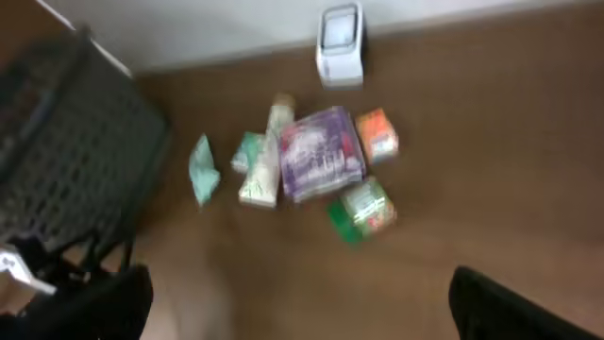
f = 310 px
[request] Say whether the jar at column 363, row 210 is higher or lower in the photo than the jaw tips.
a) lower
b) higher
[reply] b) higher
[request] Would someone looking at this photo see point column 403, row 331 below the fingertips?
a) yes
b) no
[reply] a) yes
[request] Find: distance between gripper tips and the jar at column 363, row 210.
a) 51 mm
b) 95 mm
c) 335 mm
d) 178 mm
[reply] c) 335 mm
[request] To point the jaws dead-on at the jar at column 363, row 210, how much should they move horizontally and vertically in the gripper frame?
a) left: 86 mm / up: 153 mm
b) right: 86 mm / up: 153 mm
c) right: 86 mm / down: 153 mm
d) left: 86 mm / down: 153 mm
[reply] c) right: 86 mm / down: 153 mm
